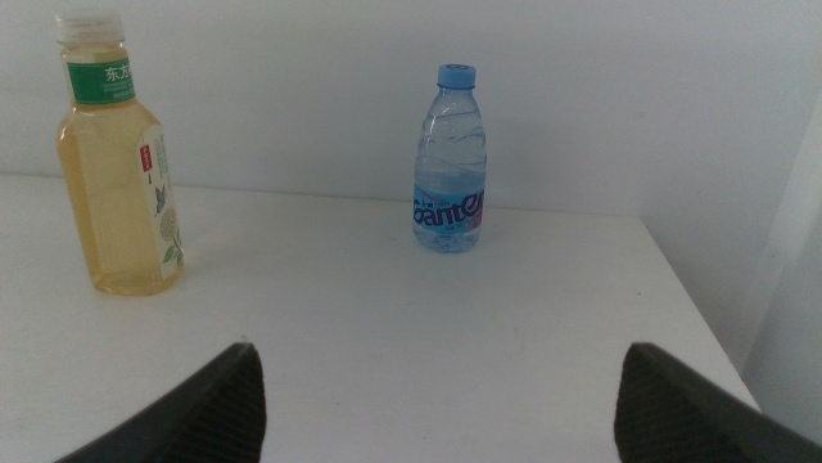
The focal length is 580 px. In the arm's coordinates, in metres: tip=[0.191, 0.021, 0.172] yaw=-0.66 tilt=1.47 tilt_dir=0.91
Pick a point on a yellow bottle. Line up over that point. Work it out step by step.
Yellow bottle: at (122, 167)
Going straight down, the gripper lands: below the picture
Error right in the picture ~ -0.203 m
Error up in the picture ~ 0.286 m
Picture right, in the arm's axes = (cos(yaw), sin(yaw)) = (cos(-0.66), sin(-0.66)) = (0.790, -0.613)
Picture up, in the arm's axes = (-sin(yaw), cos(yaw)) = (0.613, 0.790)
Move = error right * picture right + error up * picture up = -0.203 * (0.790, -0.613) + 0.286 * (0.613, 0.790) = (0.015, 0.350) m
Target = tip + move = (0.191, 0.021) + (0.015, 0.350) = (0.206, 0.371) m
Distance to move = sqrt(0.015**2 + 0.350**2) = 0.350 m
Already lined up (within 0.02 m)? 0.350 >= 0.02, so no
